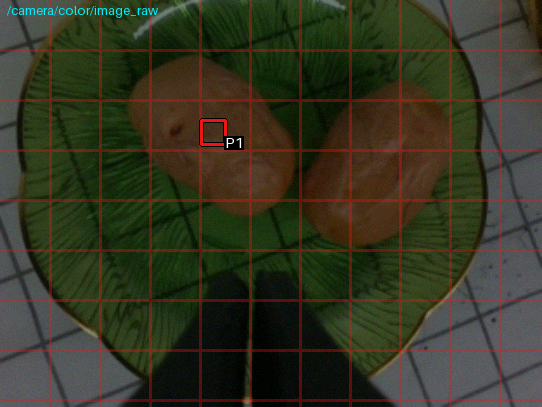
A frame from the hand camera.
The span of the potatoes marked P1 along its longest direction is 0.091 metres.
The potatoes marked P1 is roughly 0.060 metres across.
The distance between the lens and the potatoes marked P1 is 0.302 metres.
